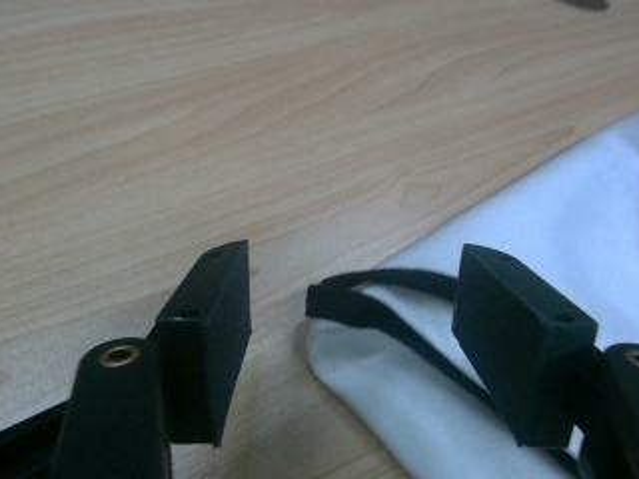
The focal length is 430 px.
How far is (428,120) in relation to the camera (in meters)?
0.20

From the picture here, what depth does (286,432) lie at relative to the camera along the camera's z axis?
11.3cm

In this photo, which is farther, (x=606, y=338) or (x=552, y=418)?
(x=606, y=338)

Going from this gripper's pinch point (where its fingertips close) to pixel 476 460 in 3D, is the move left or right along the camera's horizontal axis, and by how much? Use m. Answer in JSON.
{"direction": "right", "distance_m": 0.031}

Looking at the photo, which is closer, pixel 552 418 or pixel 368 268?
pixel 552 418

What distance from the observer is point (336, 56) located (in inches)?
8.76

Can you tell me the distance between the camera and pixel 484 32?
0.26 metres

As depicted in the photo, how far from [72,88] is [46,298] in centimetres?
10.0

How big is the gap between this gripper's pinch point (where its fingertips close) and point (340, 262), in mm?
34

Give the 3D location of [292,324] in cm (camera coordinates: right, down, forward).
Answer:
(-0.8, 2.6, 13.1)

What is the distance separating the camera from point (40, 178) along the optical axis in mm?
149

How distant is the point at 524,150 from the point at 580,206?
38 millimetres

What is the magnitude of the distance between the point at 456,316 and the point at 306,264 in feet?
0.19

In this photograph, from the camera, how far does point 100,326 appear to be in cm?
12.1

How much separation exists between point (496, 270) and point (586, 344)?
2.1cm

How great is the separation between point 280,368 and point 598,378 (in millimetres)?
80

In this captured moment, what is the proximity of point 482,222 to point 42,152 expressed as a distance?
0.16m

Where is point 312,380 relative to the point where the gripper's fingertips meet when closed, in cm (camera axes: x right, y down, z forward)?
(-1.0, 3.3, 0.9)

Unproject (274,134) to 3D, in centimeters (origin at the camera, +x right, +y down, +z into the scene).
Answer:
(-1.9, -4.4, 18.0)

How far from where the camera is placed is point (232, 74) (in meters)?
0.20

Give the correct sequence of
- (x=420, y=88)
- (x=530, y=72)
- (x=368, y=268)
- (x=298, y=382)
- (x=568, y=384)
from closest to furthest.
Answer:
(x=568, y=384)
(x=298, y=382)
(x=368, y=268)
(x=420, y=88)
(x=530, y=72)

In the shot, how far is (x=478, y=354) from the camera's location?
8.9 cm

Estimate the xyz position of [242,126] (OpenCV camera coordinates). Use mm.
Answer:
(-32, -47, 180)

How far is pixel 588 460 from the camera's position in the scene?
0.06m

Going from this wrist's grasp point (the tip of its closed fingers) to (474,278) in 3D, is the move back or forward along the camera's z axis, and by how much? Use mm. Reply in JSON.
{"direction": "back", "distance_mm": 21}

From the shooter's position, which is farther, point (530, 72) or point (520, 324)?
point (530, 72)

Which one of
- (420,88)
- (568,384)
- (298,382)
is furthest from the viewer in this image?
(420,88)
